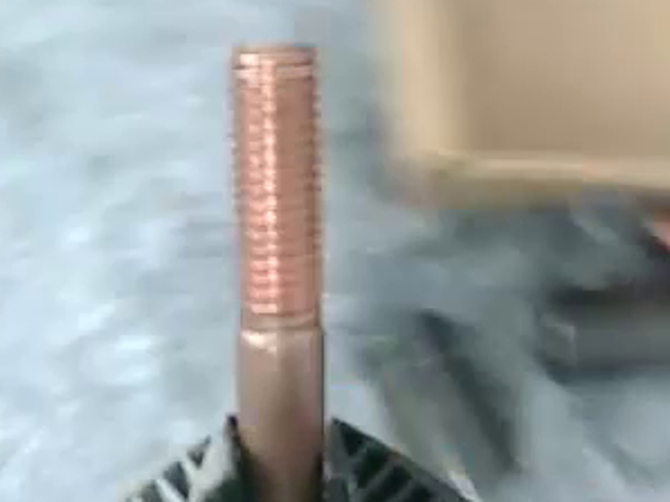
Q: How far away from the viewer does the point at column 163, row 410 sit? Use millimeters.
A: Its depth is about 190 millimeters.
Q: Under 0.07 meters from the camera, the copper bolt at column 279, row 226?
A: No
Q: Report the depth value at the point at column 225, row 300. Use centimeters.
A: 19.1 centimeters from the camera.
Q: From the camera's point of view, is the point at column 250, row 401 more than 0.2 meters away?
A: No
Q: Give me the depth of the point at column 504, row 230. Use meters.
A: It's roughly 0.186 meters from the lens.
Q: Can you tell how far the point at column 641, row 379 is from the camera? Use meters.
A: 0.182 meters.
